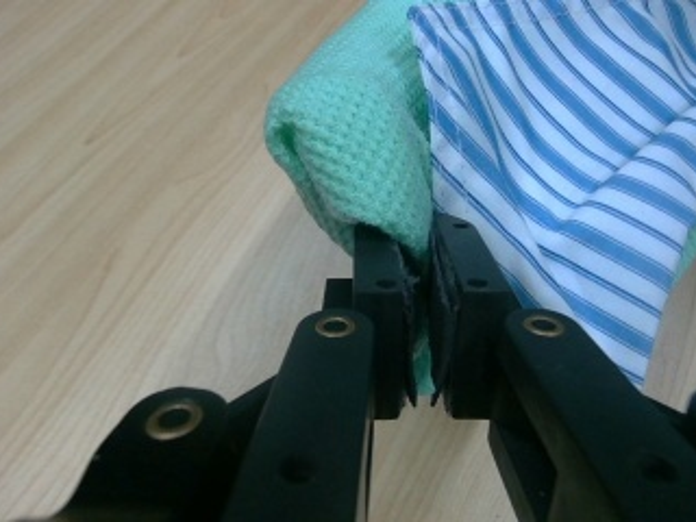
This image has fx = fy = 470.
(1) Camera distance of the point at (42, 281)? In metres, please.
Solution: about 0.231 metres
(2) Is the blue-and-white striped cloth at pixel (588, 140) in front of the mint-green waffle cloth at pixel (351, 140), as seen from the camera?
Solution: no
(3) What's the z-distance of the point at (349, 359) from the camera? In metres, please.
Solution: about 0.064 metres
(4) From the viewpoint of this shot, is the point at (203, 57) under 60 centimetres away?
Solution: yes
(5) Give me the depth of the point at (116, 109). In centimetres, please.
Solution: about 27.5 centimetres
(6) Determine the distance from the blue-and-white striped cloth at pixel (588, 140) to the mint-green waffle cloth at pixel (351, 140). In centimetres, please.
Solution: about 6.9 centimetres
